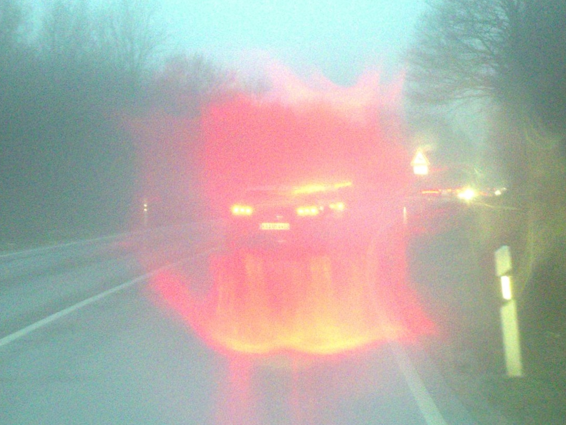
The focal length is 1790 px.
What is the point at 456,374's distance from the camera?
604 inches

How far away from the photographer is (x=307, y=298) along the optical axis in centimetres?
2985

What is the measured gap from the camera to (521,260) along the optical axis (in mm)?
14611

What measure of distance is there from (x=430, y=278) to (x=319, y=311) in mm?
15364

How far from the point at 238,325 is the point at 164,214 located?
35.5 m

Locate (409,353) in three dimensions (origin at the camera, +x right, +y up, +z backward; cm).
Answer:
(118, -131, -1673)

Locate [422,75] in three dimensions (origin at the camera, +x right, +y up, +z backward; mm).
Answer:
(6088, 5901, -78085)

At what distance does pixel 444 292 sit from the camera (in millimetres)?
14667

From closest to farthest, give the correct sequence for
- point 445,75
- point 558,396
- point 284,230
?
1. point 558,396
2. point 284,230
3. point 445,75

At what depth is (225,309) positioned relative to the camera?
2992 centimetres

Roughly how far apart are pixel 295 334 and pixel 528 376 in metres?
15.3

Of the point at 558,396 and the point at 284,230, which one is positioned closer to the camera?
the point at 558,396

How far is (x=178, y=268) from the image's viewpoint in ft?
98.5

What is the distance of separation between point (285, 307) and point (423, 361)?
14.2 m

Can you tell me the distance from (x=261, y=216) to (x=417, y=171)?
48900 mm

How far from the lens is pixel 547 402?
44.0ft

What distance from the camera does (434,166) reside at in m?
78.2

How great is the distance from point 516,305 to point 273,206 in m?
15.4

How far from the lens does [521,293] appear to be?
47.9ft

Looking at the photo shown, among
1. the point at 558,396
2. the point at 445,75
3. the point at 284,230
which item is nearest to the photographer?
the point at 558,396

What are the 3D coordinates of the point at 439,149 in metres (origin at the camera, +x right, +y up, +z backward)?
(6.82, 2.75, -78.16)

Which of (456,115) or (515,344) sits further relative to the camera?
(456,115)
